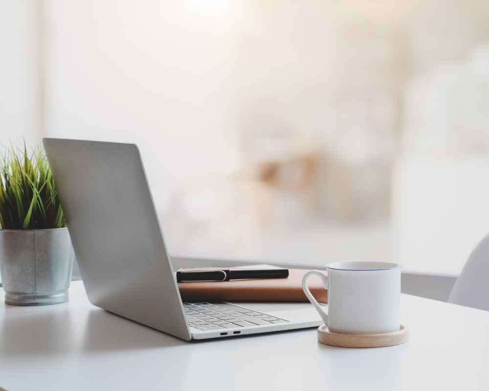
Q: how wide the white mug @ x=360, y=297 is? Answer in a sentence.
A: The span of the white mug @ x=360, y=297 from edge to edge is 7.2 centimeters.
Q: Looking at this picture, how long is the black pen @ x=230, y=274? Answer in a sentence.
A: The true length of the black pen @ x=230, y=274, not its pixel size, is 14.5 centimeters.
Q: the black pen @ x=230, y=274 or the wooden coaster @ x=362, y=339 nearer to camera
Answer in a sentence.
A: Between the black pen @ x=230, y=274 and the wooden coaster @ x=362, y=339, the one more in the foreground is the wooden coaster.
